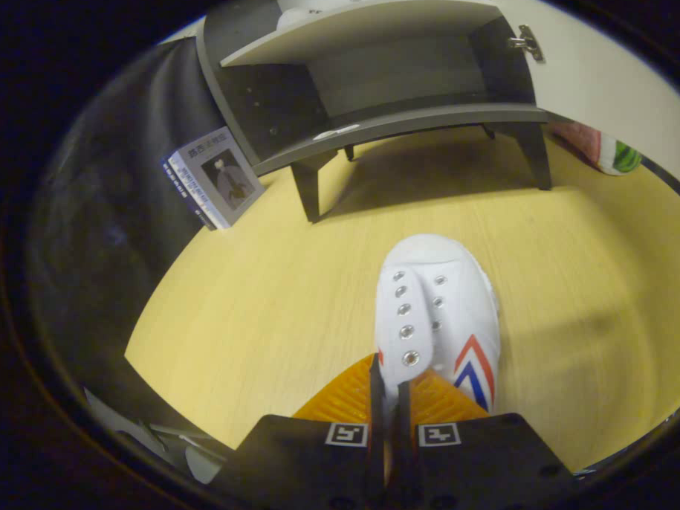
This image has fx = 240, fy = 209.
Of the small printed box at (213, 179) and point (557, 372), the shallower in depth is point (557, 372).
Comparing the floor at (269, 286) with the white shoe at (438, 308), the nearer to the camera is the white shoe.
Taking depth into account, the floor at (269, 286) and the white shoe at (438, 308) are 22.7cm apart.
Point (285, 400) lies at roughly 18.8cm from the camera.
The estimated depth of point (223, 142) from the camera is 48.3cm.
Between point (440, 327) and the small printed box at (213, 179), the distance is 55.9cm.
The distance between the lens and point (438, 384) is 9.7cm.
